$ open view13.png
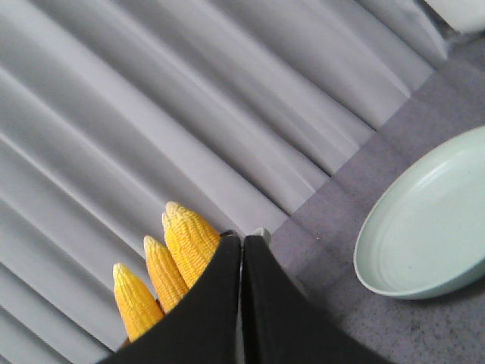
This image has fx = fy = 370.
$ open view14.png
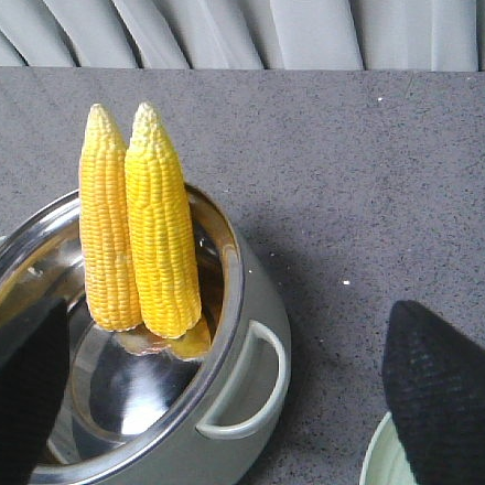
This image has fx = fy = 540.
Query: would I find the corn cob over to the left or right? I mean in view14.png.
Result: left
